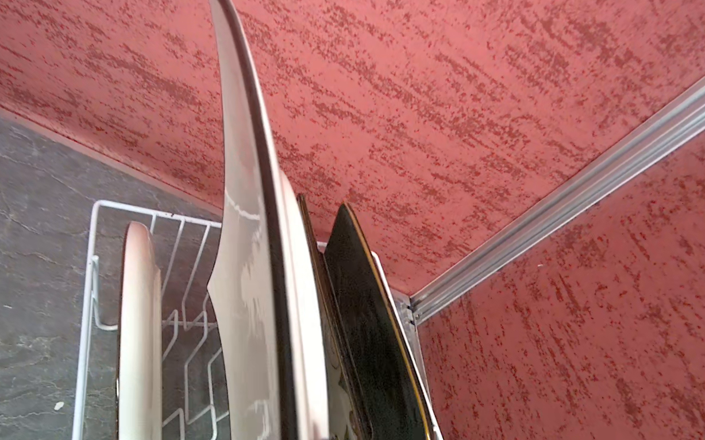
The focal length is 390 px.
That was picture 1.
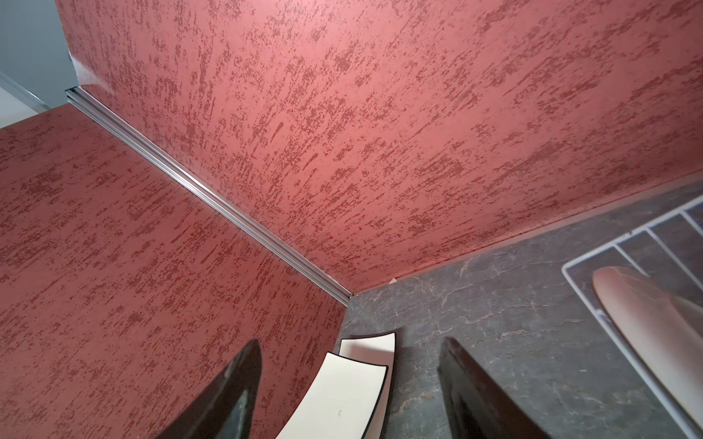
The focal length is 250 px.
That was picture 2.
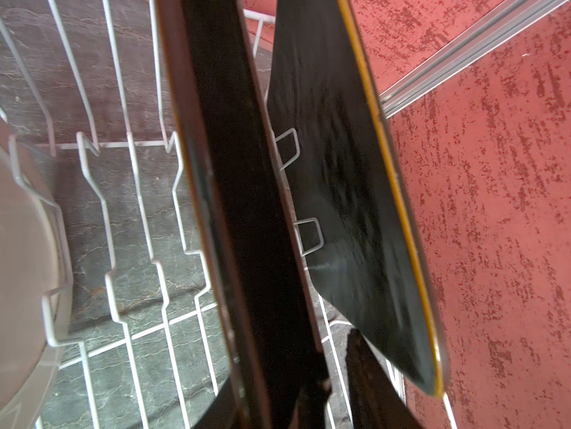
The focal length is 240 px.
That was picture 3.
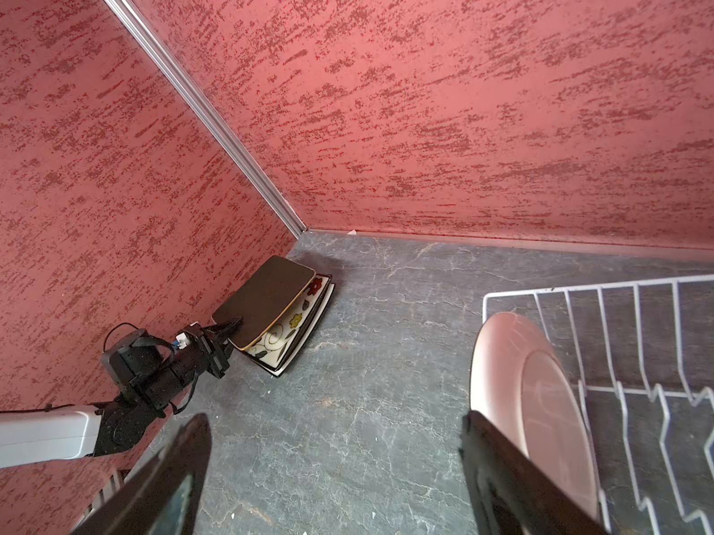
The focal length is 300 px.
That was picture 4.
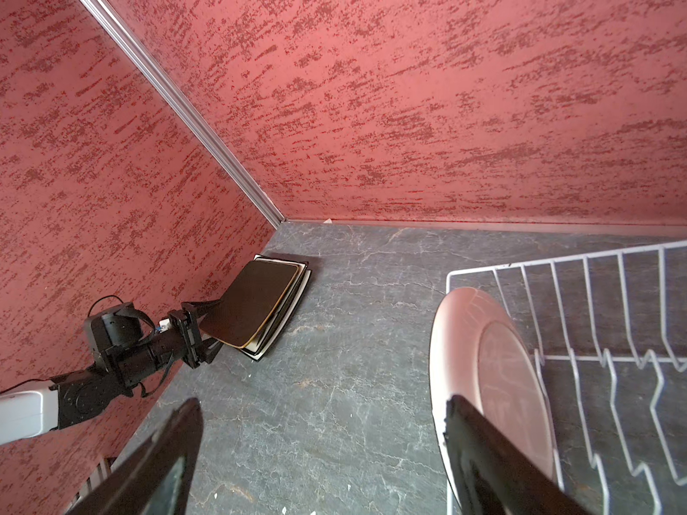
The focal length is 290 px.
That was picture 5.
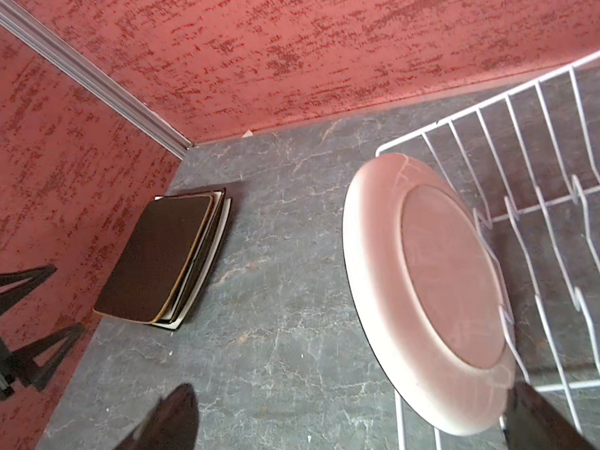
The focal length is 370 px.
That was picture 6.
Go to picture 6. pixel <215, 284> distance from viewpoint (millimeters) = 610
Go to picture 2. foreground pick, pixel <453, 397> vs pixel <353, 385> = pixel <453, 397>
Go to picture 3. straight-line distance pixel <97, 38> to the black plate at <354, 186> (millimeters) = 289
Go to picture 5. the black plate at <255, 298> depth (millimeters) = 640
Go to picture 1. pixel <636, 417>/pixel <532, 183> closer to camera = pixel <636, 417>
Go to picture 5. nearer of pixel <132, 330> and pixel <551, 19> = pixel <551, 19>
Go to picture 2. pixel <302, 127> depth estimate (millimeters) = 484
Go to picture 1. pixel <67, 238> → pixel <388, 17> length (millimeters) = 401
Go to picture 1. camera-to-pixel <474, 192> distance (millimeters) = 590
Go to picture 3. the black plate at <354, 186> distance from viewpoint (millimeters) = 106
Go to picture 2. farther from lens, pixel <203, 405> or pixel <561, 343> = pixel <561, 343>
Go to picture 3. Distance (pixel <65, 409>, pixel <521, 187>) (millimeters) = 500
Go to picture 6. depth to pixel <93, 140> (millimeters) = 811
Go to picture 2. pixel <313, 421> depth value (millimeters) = 468
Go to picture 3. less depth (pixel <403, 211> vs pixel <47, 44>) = pixel <403, 211>
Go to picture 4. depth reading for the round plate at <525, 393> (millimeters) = 234
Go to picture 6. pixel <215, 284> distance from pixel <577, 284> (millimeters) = 486
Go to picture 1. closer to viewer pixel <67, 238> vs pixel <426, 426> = pixel <426, 426>
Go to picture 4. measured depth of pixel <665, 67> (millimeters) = 294
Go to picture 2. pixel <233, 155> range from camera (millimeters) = 607
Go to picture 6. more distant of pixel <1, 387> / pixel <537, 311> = pixel <1, 387>
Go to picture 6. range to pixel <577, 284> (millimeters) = 298
